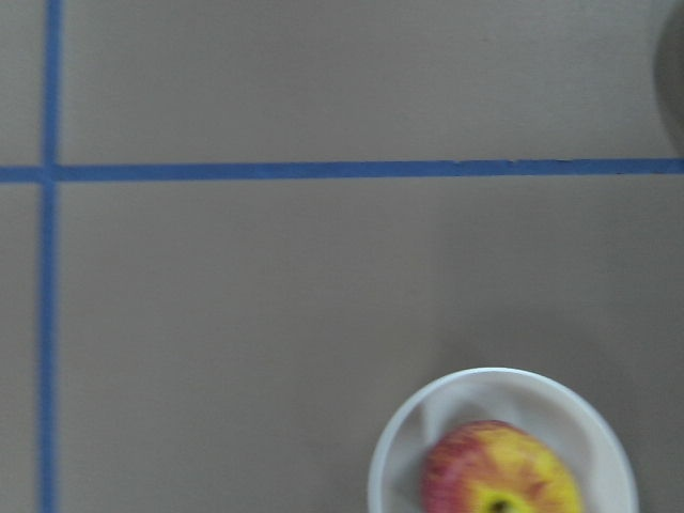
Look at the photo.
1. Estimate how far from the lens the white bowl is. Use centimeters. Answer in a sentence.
Its depth is about 26.8 centimeters.
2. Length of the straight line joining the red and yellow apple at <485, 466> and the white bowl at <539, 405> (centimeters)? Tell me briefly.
approx 4.6 centimeters
